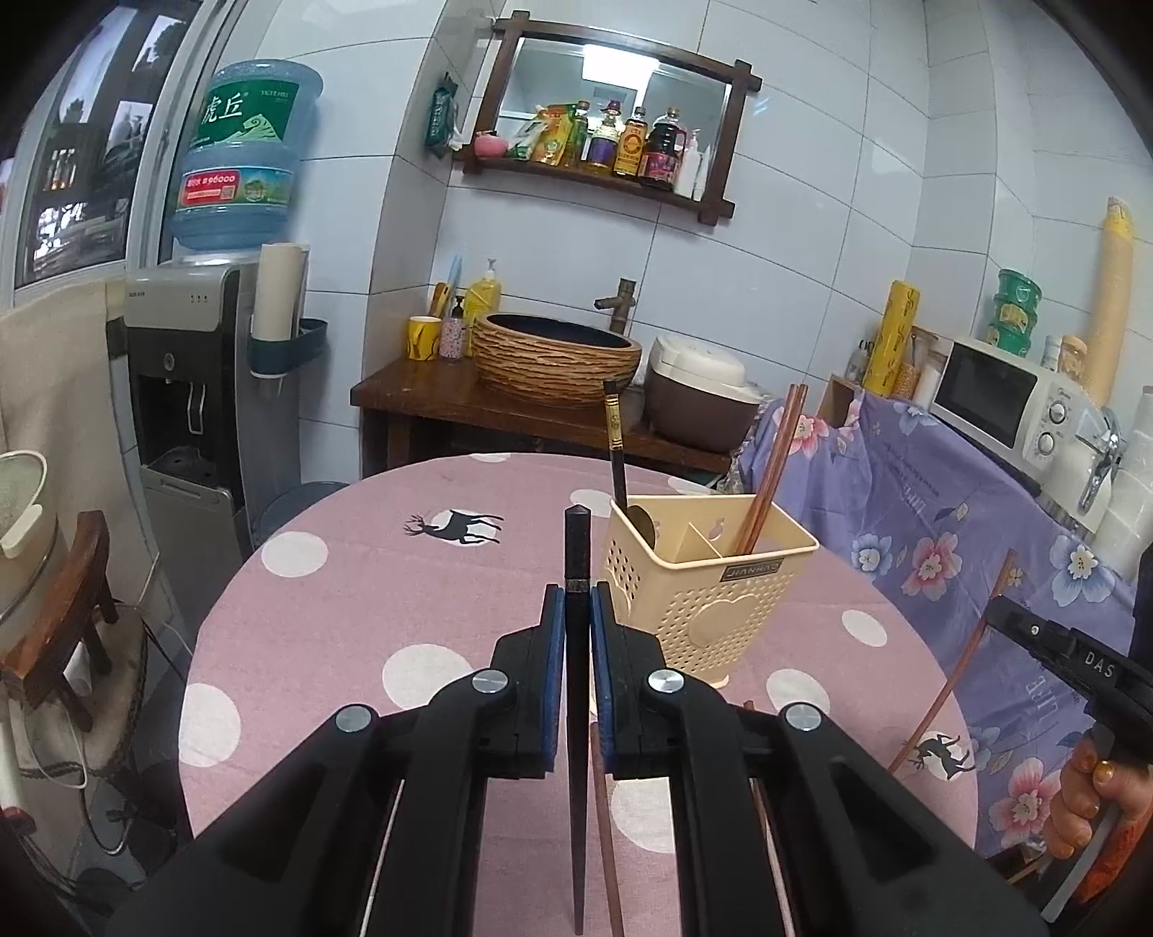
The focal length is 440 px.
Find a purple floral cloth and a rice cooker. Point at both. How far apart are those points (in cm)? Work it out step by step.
Purple floral cloth: pixel (891, 489), depth ≈ 91.5 cm
Rice cooker: pixel (702, 401), depth ≈ 79.2 cm
Difference in the image plane ≈ 58.3 cm
Depth difference = 91.5 - 79.2 = 12.3 cm
Total distance = sqrt(difference in the image plane^2 + depth difference^2) = sqrt(58.3^2 + 12.3^2) = 59.6 cm
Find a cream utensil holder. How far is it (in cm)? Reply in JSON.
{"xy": [706, 603], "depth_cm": 25.5}
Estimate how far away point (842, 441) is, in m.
0.884
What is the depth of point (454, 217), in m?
1.034
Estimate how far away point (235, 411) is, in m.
0.610
